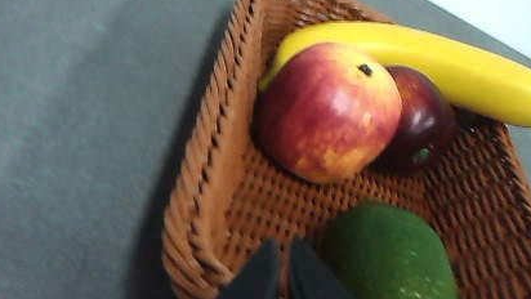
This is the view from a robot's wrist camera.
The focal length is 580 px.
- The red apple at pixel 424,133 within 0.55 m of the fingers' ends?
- Yes.
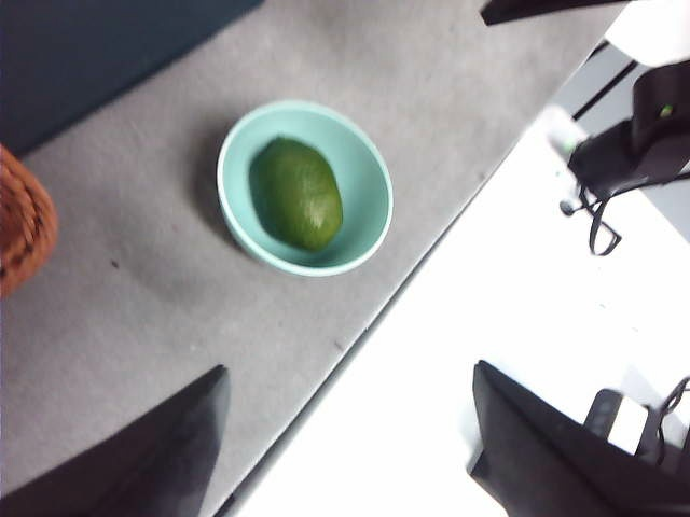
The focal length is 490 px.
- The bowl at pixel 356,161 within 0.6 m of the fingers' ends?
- Yes.
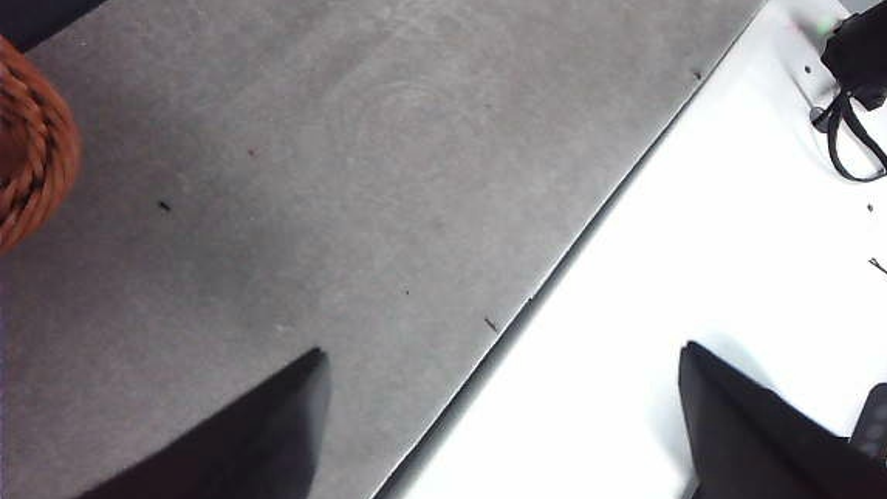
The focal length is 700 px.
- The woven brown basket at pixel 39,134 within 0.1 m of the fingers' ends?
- No.
